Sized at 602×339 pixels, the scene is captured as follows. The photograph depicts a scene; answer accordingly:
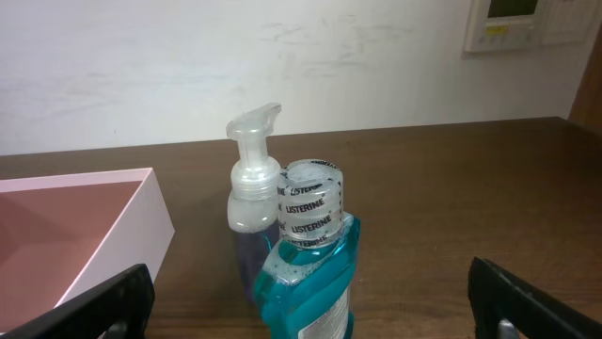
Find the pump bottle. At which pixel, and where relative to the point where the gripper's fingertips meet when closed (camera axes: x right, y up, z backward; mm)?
(251, 192), offset (-36, 16, -143)

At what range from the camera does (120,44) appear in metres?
0.531

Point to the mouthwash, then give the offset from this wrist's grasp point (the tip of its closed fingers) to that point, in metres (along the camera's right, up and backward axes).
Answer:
[310,273], offset (0.006, -0.015, -0.050)

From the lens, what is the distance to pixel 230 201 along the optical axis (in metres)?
0.246

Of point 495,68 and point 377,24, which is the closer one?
point 377,24

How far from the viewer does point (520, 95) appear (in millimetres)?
607

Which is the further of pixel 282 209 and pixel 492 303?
pixel 282 209

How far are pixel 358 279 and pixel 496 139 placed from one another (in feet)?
1.385

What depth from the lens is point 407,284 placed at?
11.48 inches

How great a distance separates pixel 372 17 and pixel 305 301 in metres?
0.514

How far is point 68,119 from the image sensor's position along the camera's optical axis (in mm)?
596

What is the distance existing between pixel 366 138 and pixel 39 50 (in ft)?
1.989

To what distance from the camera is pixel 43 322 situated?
0.199ft

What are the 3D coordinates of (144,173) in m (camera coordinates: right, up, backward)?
(-0.170, -0.006, -0.337)

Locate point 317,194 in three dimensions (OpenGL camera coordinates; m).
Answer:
(0.008, -0.011, -0.133)

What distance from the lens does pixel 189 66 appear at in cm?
55.5

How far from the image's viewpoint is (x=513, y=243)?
32.8cm

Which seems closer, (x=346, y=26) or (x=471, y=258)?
(x=471, y=258)

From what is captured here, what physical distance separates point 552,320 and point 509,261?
30.1 centimetres
